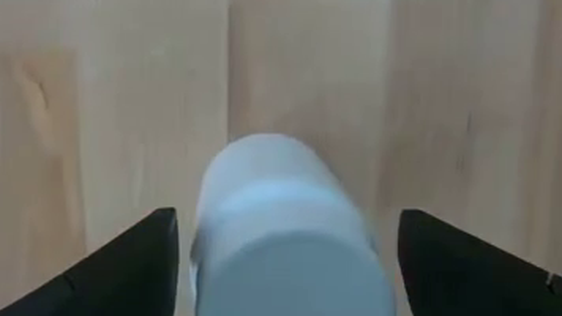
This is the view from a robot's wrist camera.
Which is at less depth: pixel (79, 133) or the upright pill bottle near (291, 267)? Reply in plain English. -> When pixel (79, 133) and the upright pill bottle near (291, 267) are compared by distance to the camera, the closer is the upright pill bottle near (291, 267).
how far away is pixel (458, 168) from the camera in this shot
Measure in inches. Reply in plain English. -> In this image, the depth of pixel (458, 168) is roughly 6.9 inches.
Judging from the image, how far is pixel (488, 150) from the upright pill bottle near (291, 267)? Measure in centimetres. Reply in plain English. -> The vector from pixel (488, 150) to the upright pill bottle near (291, 267) has a length of 10.9 centimetres.
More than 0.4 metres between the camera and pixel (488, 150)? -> Nope.
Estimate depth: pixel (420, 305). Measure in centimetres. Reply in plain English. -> From the lens, pixel (420, 305) is about 9.8 centimetres away.
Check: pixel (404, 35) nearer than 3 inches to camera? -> Nope.
